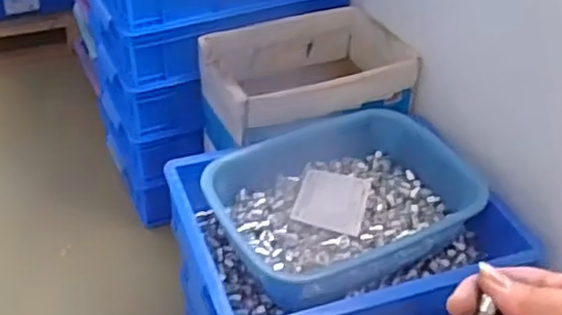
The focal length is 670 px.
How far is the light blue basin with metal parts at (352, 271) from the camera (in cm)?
90.7
